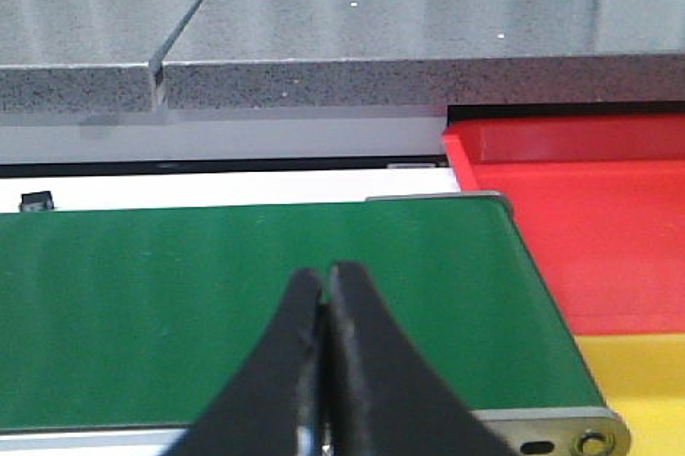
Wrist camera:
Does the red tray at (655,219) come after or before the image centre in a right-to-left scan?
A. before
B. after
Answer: A.
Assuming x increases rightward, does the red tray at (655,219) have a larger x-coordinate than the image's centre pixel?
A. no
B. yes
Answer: B.
